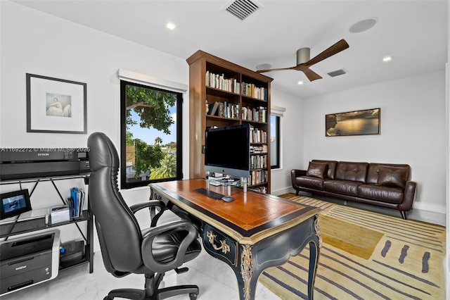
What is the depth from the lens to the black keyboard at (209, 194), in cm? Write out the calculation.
Edges: (196, 189), (222, 199)
Real size across the view ≈ 24.5 cm
Size in the image = √((222 − 196)² + (199 − 189)²) = 28 px
Focal length ≈ 190 px
Distance = focal length × real size ÷ size in the image = 190 × 24.5 ÷ 28 = 166.2 cm
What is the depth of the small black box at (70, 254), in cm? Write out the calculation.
Edges: (72, 240), (72, 265)
Real size across the view ≈ 23.9 cm
Size in the image = 265 − 240 = 25 px
Distance = focal length × real size ÷ size in the image = 190 × 23.9 ÷ 25 = 181.6 cm
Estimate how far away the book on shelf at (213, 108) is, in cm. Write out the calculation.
Edges: (216, 101), (211, 115)
Real size across the view ≈ 22.5 cm
Size in the image = √((216 − 211)² + (115 − 101)²) = 15 px
Distance = focal length × real size ÷ size in the image = 190 × 22.5 ÷ 15 = 285.0 cm
